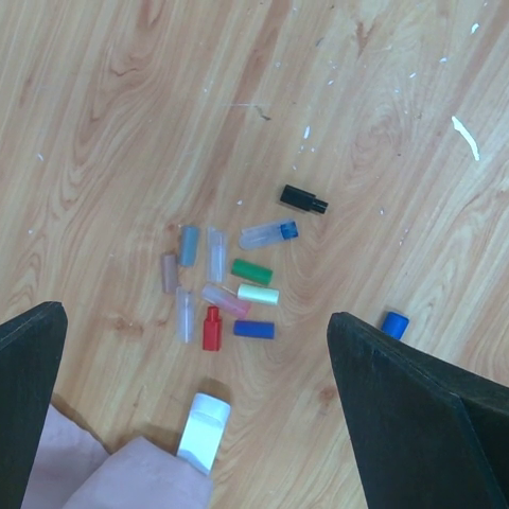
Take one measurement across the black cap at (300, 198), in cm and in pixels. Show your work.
Actual span: about 3.3 cm
Edge pixels: (282, 192), (326, 208)
Span in pixels = sqrt((326 - 282)^2 + (208 - 192)^2) = 47 px
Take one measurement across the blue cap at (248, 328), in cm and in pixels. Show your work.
Actual span: about 3.1 cm
Edge pixels: (233, 327), (273, 331)
Span in pixels = sqrt((273 - 233)^2 + (331 - 327)^2) = 40 px
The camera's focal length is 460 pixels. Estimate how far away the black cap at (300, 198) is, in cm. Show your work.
Distance from the camera = focal length * actual span / span in pixels = 460 * 3.3 / 47 = 32.3 cm
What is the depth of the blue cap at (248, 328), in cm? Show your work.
Distance from the camera = focal length * actual span / span in pixels = 460 * 3.1 / 40 = 35.6 cm
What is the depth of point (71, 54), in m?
0.372
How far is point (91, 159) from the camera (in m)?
0.377
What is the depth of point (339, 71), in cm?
32.5
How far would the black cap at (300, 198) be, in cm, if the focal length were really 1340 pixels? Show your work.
Distance from the camera = focal length * actual span / span in pixels = 1340 * 3.3 / 47 = 94.1 cm
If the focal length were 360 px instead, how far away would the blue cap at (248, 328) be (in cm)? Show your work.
Distance from the camera = focal length * actual span / span in pixels = 360 * 3.1 / 40 = 27.9 cm
